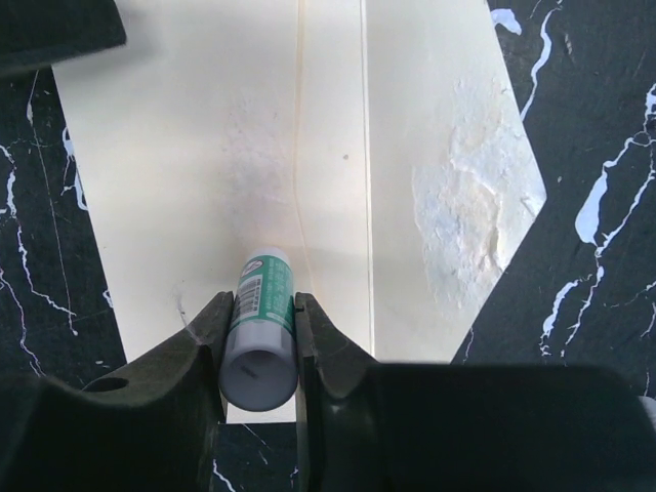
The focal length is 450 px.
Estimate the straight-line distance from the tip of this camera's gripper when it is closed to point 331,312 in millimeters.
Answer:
45

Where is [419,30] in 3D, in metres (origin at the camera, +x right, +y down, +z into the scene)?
(0.030, -0.071, 0.149)

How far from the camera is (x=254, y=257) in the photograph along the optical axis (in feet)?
0.56

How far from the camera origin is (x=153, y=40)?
0.15 meters

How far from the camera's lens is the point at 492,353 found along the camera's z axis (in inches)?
7.70

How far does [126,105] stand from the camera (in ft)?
0.51

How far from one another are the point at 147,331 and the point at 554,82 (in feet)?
0.60

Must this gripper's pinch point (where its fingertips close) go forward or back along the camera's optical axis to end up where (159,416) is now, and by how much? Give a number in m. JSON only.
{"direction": "back", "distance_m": 0.090}

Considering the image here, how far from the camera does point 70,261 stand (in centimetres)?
17.6

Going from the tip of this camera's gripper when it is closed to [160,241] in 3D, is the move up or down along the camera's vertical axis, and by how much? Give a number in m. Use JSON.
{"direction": "up", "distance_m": 0.021}

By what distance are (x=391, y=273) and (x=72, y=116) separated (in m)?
0.14

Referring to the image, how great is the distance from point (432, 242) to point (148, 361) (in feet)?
0.39

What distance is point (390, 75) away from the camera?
0.505 feet

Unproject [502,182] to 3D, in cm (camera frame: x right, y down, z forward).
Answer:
(6.3, -2.3, 16.7)

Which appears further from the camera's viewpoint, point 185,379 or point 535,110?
point 535,110

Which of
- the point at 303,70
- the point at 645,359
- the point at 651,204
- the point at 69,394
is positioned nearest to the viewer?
the point at 69,394

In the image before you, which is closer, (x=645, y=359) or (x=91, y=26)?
(x=91, y=26)

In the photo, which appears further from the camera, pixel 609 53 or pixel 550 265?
pixel 550 265

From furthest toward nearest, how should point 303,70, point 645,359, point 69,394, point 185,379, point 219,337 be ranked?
1. point 645,359
2. point 303,70
3. point 219,337
4. point 185,379
5. point 69,394

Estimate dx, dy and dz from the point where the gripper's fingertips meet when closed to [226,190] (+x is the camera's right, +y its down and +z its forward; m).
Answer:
(-0.017, -0.040, 0.019)

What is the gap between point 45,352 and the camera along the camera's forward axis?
191 millimetres

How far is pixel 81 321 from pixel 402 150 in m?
0.15

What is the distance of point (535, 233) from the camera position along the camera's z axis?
176 millimetres

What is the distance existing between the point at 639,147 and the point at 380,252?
0.318 ft

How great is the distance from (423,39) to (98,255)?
0.15 metres

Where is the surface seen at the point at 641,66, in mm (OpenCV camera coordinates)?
(103, -60, 157)

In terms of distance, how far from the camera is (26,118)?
0.509 feet
